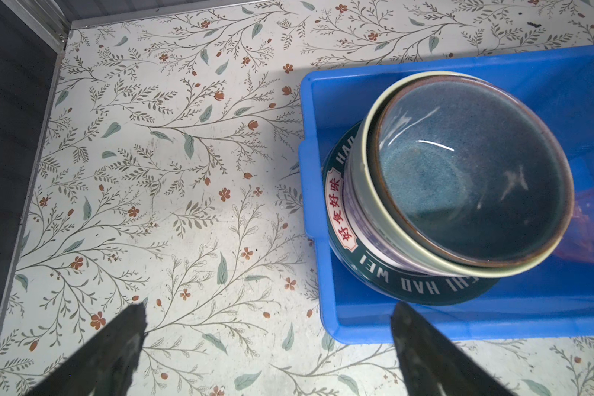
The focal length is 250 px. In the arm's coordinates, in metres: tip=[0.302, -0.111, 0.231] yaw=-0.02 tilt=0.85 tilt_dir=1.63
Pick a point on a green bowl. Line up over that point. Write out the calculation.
Green bowl: at (364, 167)
Where the gripper would land: (278, 293)
Gap right in the picture ≈ 0.069 m
Gap up in the picture ≈ 0.085 m
Picture right, in the arm's axes = (cos(yaw), sin(yaw)) = (cos(-0.02), sin(-0.02)) = (1.000, -0.020)
Picture up, in the arm's axes = (-sin(yaw), cos(yaw)) = (0.020, 1.000)
Move = gap right · picture right + gap up · picture up = 0.069 · (1.000, -0.020) + 0.085 · (0.020, 1.000) = (0.071, 0.084) m
New position = tip + move = (0.302, -0.111) + (0.071, 0.084) = (0.373, -0.027) m
Distance to move = √(0.071² + 0.084²) = 0.110 m
Lined up before the move (within 0.02 m)? 0.110 ≥ 0.02, so no
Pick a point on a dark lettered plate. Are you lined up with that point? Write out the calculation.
Dark lettered plate: at (421, 286)
Where the gripper would land: (278, 293)
Gap right in the picture ≈ 0.144 m
Gap up in the picture ≈ 0.007 m
Picture right, in the arm's axes = (cos(yaw), sin(yaw)) = (cos(-0.02), sin(-0.02)) = (1.000, -0.020)
Picture up, in the arm's axes = (-sin(yaw), cos(yaw)) = (0.020, 1.000)
Move = gap right · picture right + gap up · picture up = 0.144 · (1.000, -0.020) + 0.007 · (0.020, 1.000) = (0.144, 0.004) m
New position = tip + move = (0.302, -0.111) + (0.144, 0.004) = (0.446, -0.107) m
Distance to move = √(0.144² + 0.004²) = 0.144 m
Lined up (within 0.02 m)? 0.144 ≥ 0.02, so no
